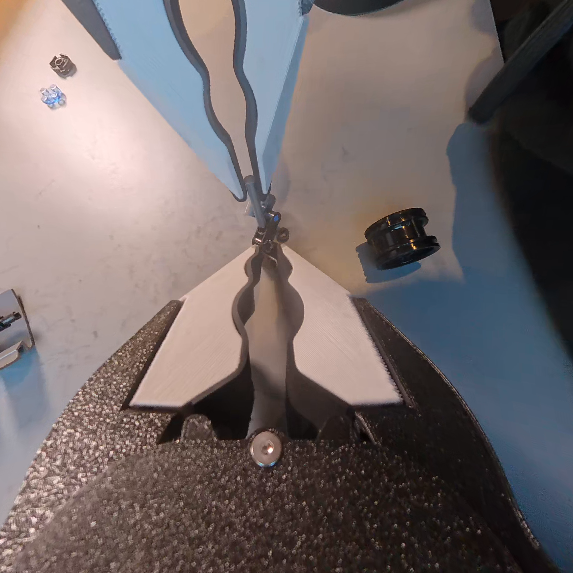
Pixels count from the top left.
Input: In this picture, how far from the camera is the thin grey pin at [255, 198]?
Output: About 132 millimeters.
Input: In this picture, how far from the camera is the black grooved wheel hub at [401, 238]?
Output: About 130 millimeters.
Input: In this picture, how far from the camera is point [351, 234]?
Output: About 160 millimeters.
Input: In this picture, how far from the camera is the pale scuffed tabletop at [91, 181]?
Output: About 178 millimeters.
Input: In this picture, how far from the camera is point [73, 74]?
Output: About 199 millimeters.
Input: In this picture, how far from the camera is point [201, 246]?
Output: About 164 millimeters.
